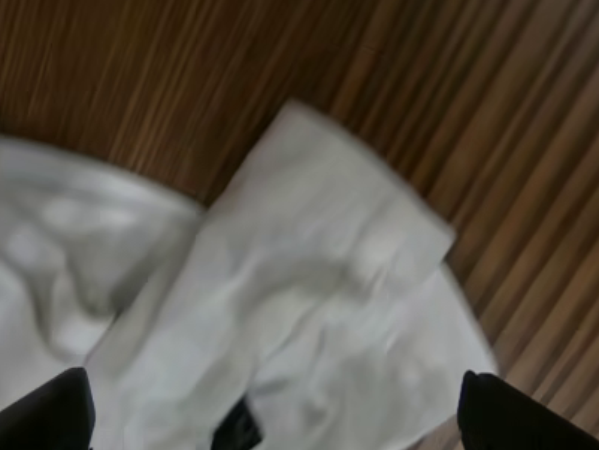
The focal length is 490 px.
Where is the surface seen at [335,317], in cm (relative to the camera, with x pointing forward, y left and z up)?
(11.3, -0.8, -2.1)

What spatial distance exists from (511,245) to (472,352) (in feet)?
0.094

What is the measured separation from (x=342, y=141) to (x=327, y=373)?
56mm

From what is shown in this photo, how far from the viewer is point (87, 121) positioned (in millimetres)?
126

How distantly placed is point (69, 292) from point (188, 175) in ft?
0.139

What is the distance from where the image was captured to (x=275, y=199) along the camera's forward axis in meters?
0.109

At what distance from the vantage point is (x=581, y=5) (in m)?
0.107

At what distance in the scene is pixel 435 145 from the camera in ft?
0.392

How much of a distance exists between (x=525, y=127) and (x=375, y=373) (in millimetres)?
69

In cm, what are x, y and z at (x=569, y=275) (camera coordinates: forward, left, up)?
(12.6, -7.0, -1.3)

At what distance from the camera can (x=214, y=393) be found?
0.118 metres

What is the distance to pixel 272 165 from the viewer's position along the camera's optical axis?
0.110 m

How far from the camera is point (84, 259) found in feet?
0.435

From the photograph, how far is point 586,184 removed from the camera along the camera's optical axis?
119mm

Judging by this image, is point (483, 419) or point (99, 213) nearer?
point (483, 419)

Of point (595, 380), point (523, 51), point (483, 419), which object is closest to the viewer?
point (483, 419)

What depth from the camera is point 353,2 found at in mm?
111

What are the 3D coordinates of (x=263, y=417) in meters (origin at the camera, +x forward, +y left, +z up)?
(0.121, 0.009, -0.048)

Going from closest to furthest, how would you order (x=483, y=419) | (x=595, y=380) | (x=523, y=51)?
(x=483, y=419) → (x=523, y=51) → (x=595, y=380)

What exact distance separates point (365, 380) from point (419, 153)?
58mm

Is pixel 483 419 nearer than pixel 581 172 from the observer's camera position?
Yes
